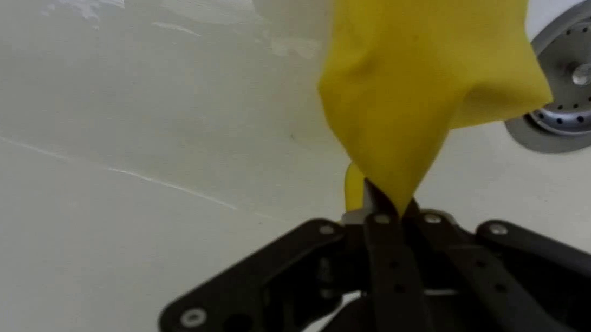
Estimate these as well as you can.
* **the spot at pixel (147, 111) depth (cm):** 24
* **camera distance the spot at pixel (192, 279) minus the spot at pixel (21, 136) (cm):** 6
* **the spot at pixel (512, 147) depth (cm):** 28
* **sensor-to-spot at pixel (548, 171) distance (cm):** 29
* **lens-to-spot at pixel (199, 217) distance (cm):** 28
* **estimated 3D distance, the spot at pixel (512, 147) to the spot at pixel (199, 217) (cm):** 22
